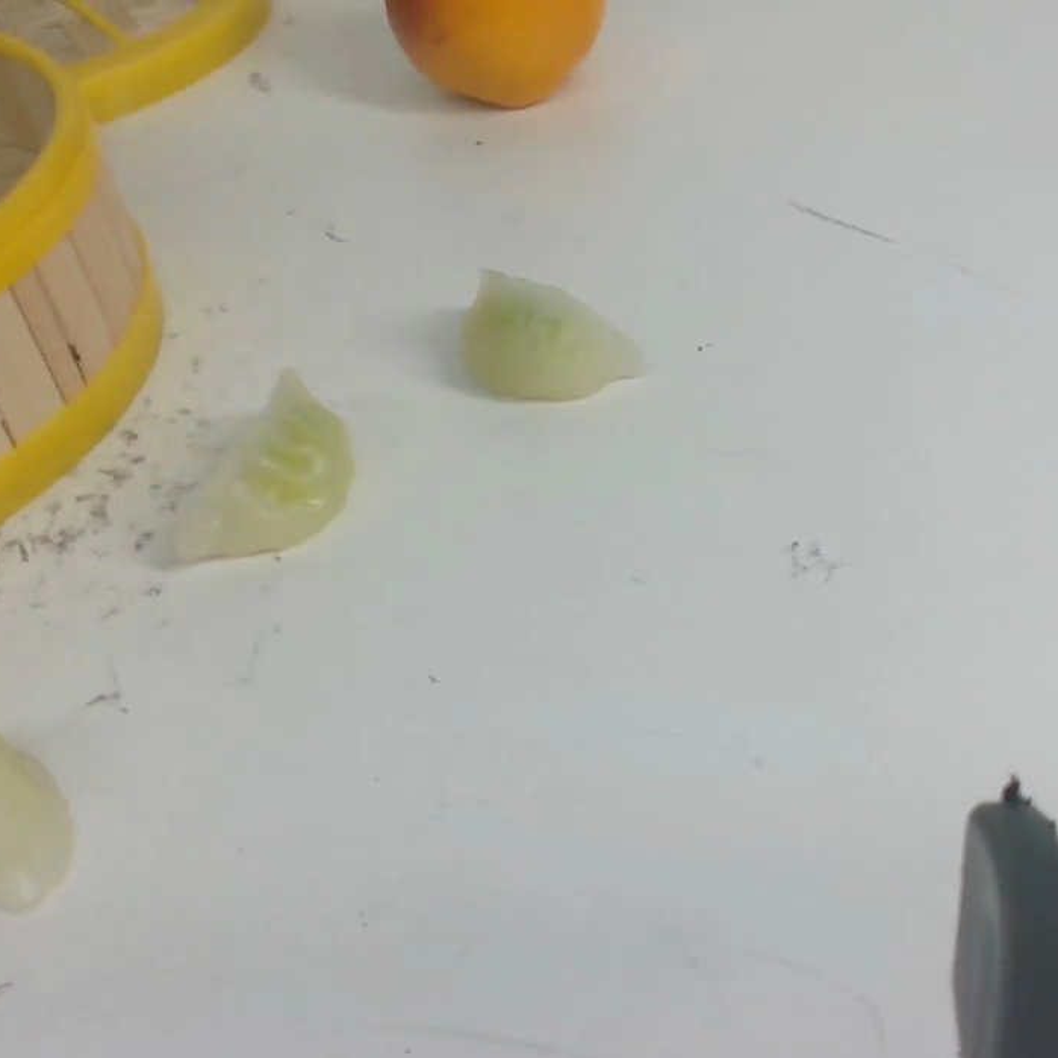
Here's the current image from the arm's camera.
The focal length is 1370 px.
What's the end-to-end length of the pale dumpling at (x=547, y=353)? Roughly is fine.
50mm.

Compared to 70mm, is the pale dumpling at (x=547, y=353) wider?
No.

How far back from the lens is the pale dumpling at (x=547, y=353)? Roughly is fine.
362mm.

